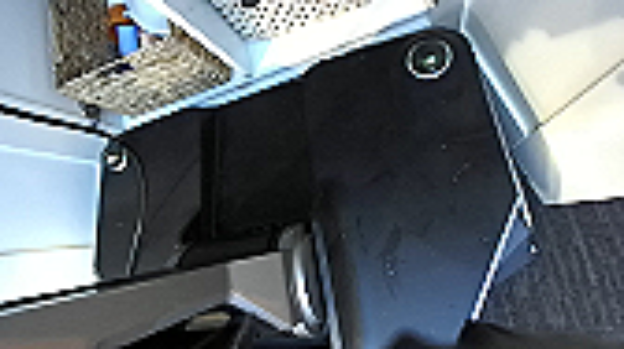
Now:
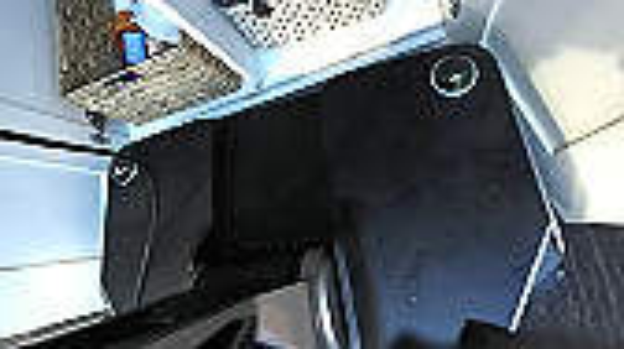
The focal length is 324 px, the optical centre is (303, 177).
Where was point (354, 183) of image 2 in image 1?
[334, 165]
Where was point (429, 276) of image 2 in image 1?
[403, 251]
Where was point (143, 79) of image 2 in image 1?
[133, 71]
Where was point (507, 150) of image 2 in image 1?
[478, 128]
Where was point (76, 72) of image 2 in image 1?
[69, 64]
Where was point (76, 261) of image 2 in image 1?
[71, 247]
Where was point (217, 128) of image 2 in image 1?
[205, 116]
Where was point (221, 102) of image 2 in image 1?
[209, 94]
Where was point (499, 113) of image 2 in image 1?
[471, 93]
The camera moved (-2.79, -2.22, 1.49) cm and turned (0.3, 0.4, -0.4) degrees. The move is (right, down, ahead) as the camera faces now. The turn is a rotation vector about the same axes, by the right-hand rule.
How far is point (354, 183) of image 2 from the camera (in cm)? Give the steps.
Match in image 1: (334, 165)
Lens distortion: small
Corrected for the turn = (334, 165) rotated by (-0.3, -0.4, 0.4) degrees = (332, 167)
Shift in x = 332 - 354 = -22 px
Pixels from centre = 332 - 303 = 29 px
Depth = (focal length * move right - pixels from centre * move ahead) / shift = (324 * (-2.79) - 29 * 1.49) / (-22) = (-903.96 - 43.21) / (-22) = -947.17 / (-22) = 43.1 cm
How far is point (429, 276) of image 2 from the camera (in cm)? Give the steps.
Match in image 1: (403, 251)
Lens distortion: small
Corrected for the turn = (403, 251) rotated by (-0.3, -0.4, 0.4) degrees = (400, 253)
Shift in x = 400 - 429 = -29 px
Pixels from centre = 400 - 303 = 97 px
Depth = (focal length * move right - pixels from centre * move ahead) / shift = (324 * (-2.79) - 97 * 1.49) / (-29) = (-903.96 - 144.53) / (-29) = -1048.49 / (-29) = 36.2 cm
